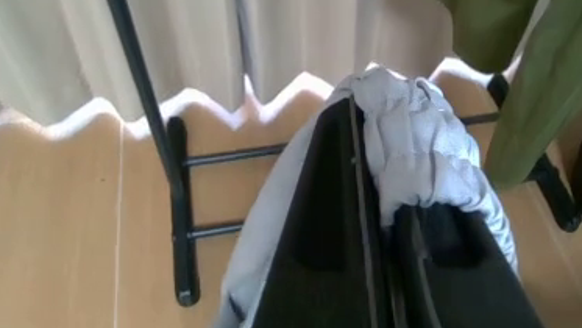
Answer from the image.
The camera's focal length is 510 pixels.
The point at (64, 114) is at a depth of 1135 millimetres.
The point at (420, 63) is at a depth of 1127 millimetres.
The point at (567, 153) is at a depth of 1053 millimetres.
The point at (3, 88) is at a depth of 1067 millimetres.
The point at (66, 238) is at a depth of 1005 millimetres.
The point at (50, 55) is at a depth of 1011 millimetres.
